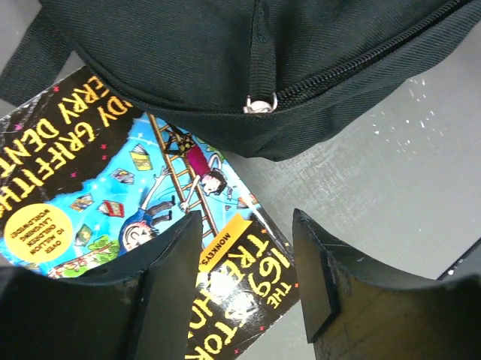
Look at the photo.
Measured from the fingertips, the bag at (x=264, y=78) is 68 mm away.
